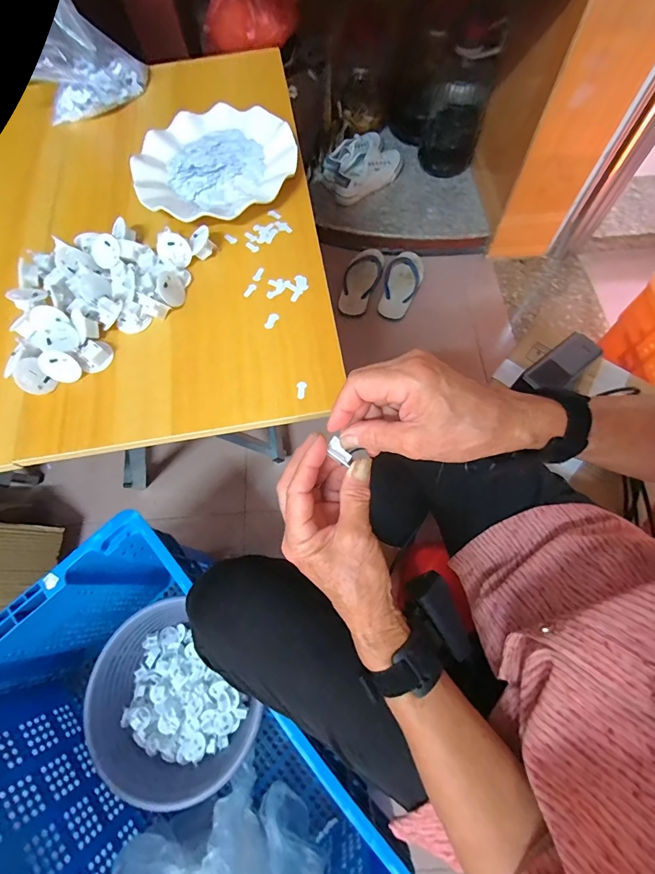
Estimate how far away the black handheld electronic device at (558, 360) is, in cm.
56.8
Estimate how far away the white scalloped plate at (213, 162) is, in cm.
44.3
